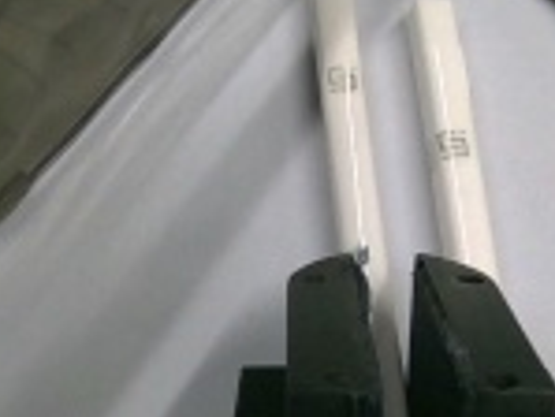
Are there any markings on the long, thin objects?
Yes, each one has a small dark mark printed on it.
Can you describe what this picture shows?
A dark two-fingered gripper points toward two long, off-white sticks with small dark markings, lying on a pale, smooth surface.
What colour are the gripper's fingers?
Black
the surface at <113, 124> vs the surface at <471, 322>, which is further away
The surface at <113, 124>
